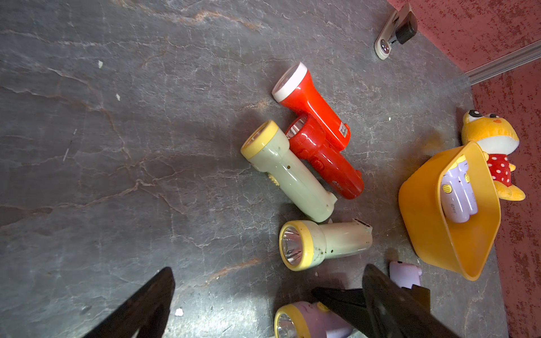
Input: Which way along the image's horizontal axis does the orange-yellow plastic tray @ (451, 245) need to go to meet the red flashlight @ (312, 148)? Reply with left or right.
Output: left
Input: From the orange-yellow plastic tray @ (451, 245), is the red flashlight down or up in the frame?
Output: up
